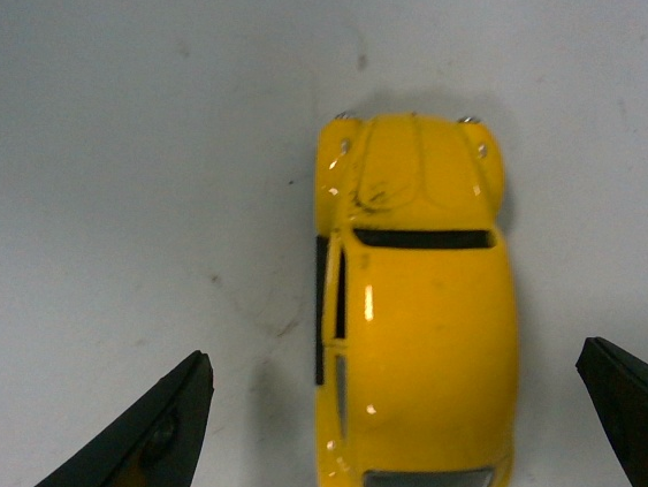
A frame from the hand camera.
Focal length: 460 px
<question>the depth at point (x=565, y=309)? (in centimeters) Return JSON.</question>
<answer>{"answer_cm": 13.2}</answer>
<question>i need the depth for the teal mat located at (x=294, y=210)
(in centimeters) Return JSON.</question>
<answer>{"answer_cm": null}</answer>
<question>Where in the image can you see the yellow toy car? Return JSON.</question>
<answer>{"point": [414, 328]}</answer>
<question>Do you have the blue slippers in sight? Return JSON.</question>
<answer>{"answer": false}</answer>
